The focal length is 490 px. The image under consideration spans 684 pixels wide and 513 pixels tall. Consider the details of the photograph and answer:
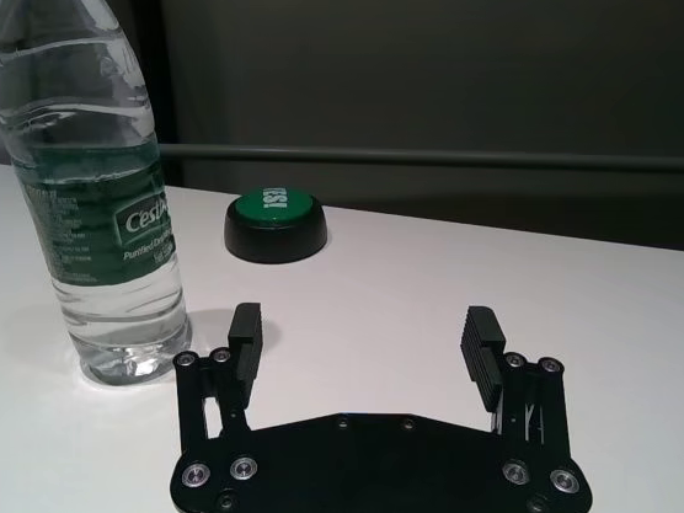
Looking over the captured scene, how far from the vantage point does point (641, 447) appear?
9.48 inches

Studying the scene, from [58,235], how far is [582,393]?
0.929ft

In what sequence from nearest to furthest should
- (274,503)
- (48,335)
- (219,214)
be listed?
(274,503), (48,335), (219,214)

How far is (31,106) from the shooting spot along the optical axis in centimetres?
19.1

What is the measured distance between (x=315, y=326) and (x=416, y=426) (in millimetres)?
210

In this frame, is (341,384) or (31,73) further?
(341,384)

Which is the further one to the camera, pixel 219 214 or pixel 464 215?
pixel 464 215

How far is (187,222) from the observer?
17.56 inches

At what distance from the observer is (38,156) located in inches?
7.85

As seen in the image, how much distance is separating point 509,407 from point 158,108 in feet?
3.27

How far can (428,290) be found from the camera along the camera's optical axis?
0.36 metres

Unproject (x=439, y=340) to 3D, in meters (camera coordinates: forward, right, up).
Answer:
(0.310, 0.062, -0.053)

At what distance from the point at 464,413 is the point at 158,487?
0.15 meters

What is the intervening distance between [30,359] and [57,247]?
0.11 m

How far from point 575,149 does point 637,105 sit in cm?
11.7

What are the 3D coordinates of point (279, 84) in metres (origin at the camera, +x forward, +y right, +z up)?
(0.895, -0.115, 0.318)

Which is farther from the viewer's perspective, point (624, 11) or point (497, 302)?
point (624, 11)

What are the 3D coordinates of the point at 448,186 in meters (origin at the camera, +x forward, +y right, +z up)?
(0.956, 0.208, 0.137)

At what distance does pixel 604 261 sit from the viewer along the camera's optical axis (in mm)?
398

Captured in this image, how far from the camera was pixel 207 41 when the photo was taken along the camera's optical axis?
0.88 meters

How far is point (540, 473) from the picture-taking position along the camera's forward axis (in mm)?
102

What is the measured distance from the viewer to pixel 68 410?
0.830ft

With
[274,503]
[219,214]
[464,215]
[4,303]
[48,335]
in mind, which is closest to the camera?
[274,503]
